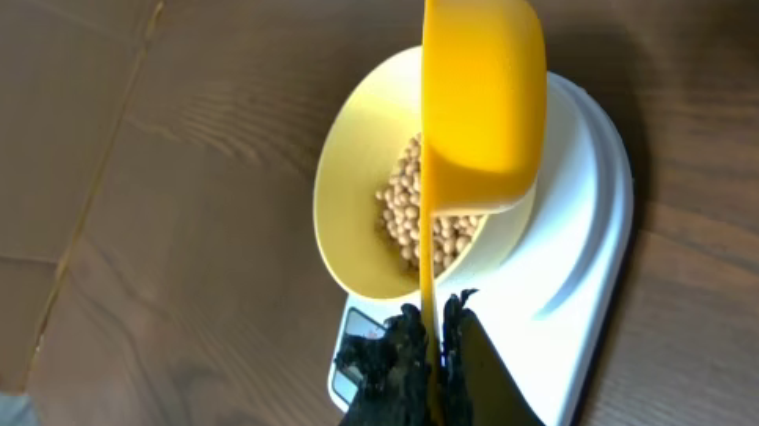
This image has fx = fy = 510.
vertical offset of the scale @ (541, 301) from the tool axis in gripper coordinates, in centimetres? down 7.0 cm
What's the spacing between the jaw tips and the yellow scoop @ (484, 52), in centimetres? about 6.7 cm
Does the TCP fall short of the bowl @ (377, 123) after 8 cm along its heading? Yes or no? yes
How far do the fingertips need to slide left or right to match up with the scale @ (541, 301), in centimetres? right 5.2 cm
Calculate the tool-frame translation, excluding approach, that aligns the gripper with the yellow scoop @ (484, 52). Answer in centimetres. right 1.5 cm, then up 4.8 cm
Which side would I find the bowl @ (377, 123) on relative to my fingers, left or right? left
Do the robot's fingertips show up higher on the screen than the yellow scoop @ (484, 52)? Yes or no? no
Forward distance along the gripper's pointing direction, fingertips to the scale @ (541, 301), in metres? about 0.105 m
